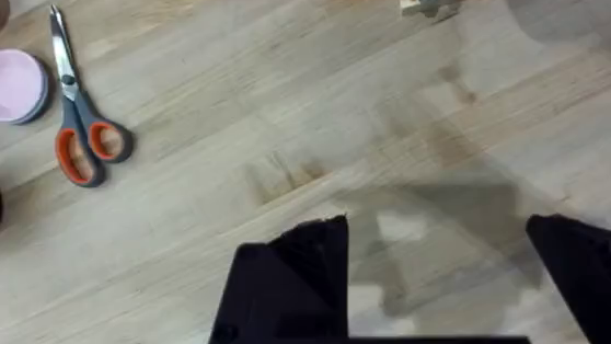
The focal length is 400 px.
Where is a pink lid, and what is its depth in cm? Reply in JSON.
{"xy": [22, 84], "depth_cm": 43.2}
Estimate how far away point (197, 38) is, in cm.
42.9
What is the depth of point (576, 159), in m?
0.377
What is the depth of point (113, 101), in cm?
43.4
